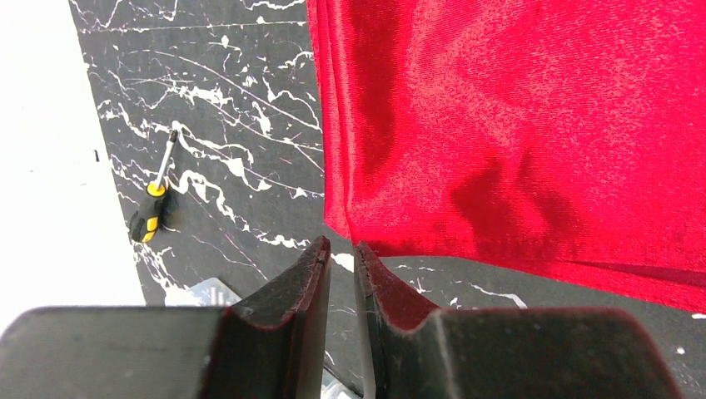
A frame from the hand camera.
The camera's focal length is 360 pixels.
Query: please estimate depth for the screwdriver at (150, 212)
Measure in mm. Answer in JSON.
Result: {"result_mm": 338}
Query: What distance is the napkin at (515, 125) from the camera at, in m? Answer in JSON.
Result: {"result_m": 0.124}
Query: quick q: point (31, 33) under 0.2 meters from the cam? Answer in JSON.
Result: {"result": false}
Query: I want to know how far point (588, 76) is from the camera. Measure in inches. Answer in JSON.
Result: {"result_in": 4.3}
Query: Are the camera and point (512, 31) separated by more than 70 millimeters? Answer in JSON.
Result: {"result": true}
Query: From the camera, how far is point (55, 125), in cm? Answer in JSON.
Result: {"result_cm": 38.1}
